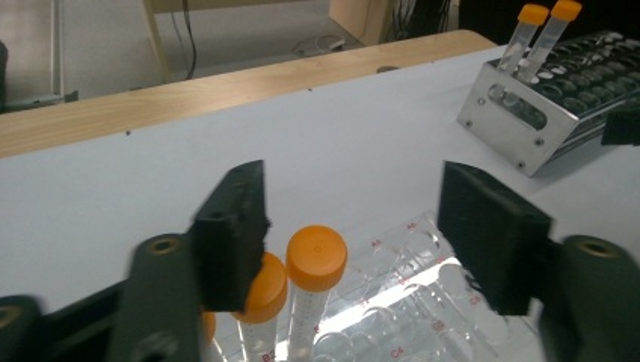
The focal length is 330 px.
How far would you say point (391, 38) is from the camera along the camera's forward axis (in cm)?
184.8

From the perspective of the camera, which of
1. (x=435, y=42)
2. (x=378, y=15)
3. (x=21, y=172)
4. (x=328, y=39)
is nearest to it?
(x=21, y=172)

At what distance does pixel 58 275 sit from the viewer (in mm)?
213

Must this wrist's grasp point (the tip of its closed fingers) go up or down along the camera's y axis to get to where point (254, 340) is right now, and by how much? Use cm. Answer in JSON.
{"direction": "down", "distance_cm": 5.0}

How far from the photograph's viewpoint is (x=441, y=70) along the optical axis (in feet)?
1.492

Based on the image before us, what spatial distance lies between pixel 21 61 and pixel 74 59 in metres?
0.218

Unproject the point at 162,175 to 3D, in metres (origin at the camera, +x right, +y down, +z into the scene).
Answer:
(-0.133, -0.004, 0.279)

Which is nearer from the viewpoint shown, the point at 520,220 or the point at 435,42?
the point at 520,220

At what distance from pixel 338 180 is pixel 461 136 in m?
0.159

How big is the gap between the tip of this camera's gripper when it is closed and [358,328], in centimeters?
6.7

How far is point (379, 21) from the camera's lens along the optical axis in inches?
70.95

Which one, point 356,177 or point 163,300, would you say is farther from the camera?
point 356,177

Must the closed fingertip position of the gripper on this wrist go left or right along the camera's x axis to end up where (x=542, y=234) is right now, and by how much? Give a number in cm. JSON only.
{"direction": "right", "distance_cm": 3.8}

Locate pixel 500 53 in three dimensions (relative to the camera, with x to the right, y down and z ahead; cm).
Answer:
(29.0, -20.2, 51.7)

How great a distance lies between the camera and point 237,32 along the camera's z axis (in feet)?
6.481

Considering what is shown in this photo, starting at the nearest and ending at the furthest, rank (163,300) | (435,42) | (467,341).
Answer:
1. (163,300)
2. (467,341)
3. (435,42)

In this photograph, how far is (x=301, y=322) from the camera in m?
0.131

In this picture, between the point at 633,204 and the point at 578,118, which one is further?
the point at 633,204

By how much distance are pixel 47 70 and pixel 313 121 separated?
180.4 cm

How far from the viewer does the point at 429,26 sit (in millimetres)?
1423

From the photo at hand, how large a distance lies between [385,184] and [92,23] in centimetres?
231.3

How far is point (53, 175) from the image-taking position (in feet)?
0.877

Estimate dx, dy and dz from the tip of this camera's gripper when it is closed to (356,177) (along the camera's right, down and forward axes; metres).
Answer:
(0.025, -0.009, 0.188)

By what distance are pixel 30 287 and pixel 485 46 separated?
0.672 m

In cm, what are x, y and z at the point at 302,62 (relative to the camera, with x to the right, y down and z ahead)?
(-2.2, -17.0, 47.3)

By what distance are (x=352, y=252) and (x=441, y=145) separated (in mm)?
221

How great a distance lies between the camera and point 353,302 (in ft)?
0.497
